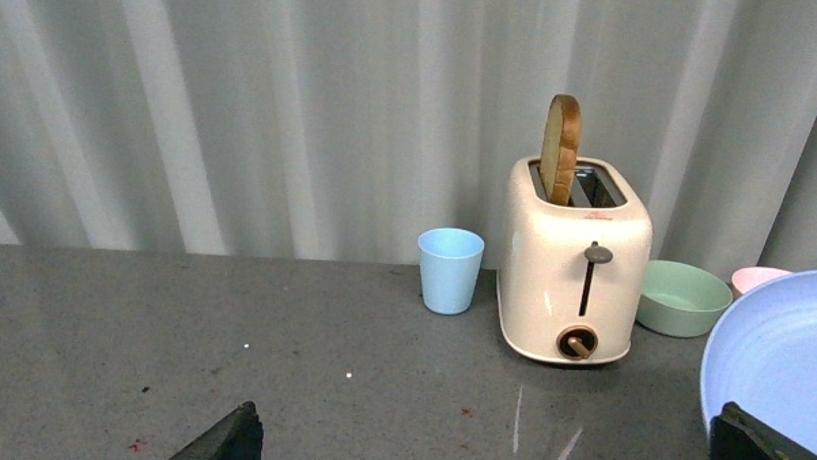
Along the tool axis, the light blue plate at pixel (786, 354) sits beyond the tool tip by 19 centimetres.
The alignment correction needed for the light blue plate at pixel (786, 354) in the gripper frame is 21 centimetres right and 12 centimetres down.
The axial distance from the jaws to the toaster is 38 centimetres.
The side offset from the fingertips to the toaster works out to 12 centimetres right.
